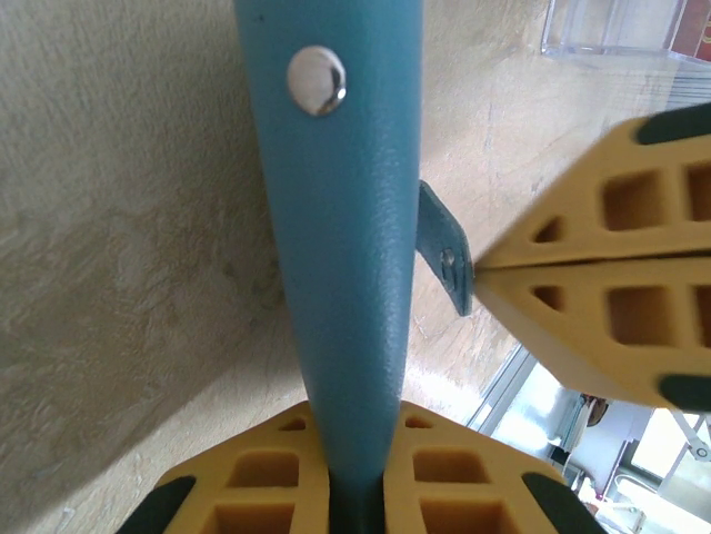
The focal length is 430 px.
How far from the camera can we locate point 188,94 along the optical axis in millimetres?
76

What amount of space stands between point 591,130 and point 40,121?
0.33 m

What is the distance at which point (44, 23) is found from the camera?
58 mm

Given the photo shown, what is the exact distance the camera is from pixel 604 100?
0.30m

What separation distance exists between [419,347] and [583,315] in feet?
0.37

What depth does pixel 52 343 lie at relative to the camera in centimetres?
7.1

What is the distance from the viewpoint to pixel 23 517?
0.250 feet

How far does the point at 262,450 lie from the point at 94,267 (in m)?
0.04

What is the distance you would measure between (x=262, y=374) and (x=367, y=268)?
2.86 inches

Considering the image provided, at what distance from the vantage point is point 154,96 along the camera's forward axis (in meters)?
0.07

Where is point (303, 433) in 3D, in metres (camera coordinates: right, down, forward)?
(-0.008, 0.030, 0.077)

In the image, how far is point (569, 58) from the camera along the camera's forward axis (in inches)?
8.60

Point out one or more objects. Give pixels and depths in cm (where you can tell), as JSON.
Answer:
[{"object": "holder", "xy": [333, 246], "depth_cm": 5.0}, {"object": "red credit card", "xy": [694, 35], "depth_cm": 22.0}, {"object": "clear plastic case", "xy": [612, 28]}]

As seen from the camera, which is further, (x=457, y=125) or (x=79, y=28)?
(x=457, y=125)

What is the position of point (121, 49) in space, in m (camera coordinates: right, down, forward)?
(-0.035, -0.033, 0.066)

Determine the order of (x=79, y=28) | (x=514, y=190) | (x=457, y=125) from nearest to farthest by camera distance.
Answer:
(x=79, y=28)
(x=457, y=125)
(x=514, y=190)

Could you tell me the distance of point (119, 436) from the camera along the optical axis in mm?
86

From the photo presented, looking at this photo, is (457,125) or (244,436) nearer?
(244,436)
